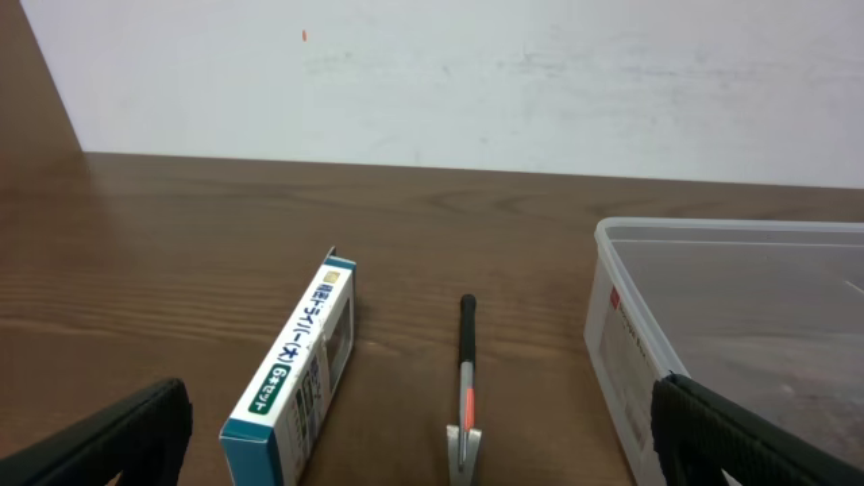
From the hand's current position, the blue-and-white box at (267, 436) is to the left.
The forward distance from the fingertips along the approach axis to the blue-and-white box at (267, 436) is 59 millimeters.
